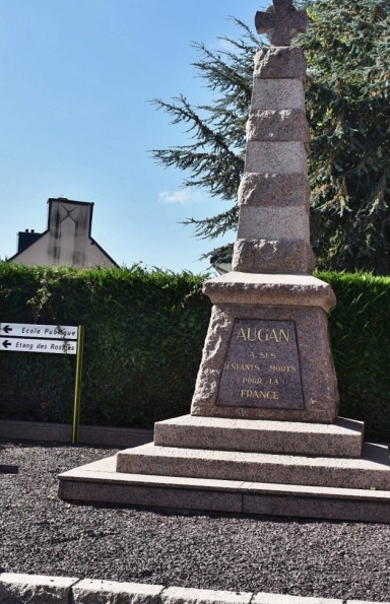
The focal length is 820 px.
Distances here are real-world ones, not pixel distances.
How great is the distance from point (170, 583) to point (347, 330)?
601 cm

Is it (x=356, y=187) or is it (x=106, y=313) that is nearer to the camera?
(x=106, y=313)

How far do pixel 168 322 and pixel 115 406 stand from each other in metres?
1.32

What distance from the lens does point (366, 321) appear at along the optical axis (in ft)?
33.9

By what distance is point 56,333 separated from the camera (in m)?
10.8

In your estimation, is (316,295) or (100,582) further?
(316,295)

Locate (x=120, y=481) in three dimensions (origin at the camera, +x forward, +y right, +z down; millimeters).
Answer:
(6551, -589, 1421)

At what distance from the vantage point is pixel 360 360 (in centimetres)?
1033

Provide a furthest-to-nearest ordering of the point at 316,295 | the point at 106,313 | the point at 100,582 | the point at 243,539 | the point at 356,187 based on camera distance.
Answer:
the point at 356,187, the point at 106,313, the point at 316,295, the point at 243,539, the point at 100,582

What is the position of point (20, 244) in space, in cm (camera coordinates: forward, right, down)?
(3252, -685, -228)

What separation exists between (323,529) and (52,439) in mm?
5622

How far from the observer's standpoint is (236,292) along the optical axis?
753 centimetres

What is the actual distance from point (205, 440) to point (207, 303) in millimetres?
3731

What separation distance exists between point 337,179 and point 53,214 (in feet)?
41.7

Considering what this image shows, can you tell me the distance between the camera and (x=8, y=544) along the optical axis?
553 cm

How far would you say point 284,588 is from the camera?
15.7 feet

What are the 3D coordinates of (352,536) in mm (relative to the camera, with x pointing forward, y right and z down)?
(5698, 1096, 1627)

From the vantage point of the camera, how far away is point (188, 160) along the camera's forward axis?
60.3 ft

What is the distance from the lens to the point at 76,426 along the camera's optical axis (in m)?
10.6

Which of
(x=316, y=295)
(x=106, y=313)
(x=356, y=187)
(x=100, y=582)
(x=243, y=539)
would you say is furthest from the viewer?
(x=356, y=187)

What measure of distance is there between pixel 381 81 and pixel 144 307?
7.86 m

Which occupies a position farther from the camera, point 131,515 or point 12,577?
point 131,515

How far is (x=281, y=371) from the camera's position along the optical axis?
24.3ft
